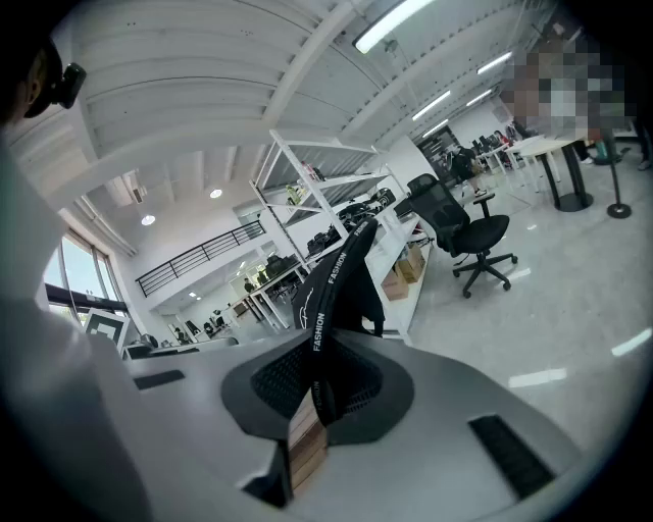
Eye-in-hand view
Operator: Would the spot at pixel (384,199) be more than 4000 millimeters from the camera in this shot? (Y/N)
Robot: N.
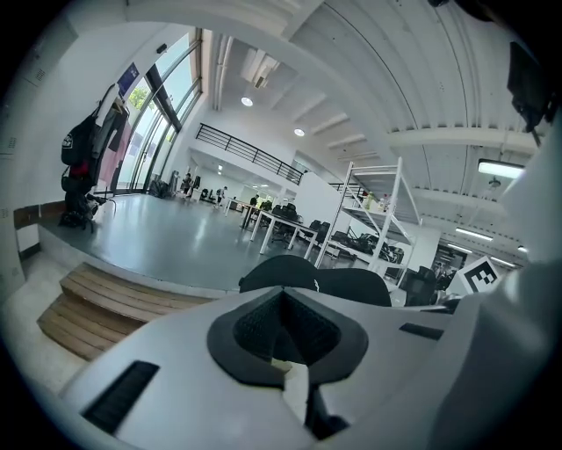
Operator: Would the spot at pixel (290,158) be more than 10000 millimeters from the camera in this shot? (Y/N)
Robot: N.
